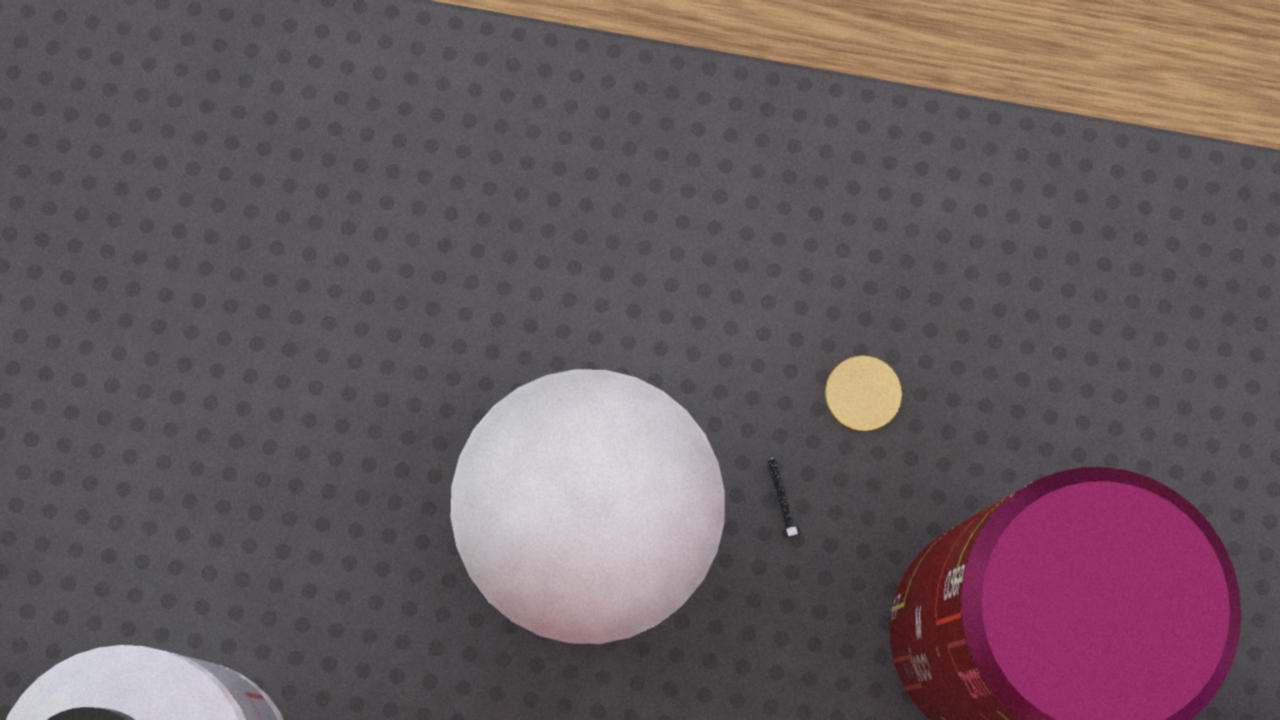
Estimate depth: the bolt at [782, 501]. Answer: Roughly 0.63 metres from the viewpoint.
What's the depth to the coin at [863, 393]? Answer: Roughly 0.63 metres.
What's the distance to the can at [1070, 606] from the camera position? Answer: The camera is 0.50 metres from the can at [1070, 606].
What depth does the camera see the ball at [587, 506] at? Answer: I'd say 0.55 metres.
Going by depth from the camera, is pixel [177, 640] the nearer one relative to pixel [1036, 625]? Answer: no
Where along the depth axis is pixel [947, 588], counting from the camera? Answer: Looks like 0.53 metres.
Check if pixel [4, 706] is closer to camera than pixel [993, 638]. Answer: no
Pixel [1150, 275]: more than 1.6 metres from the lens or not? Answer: no
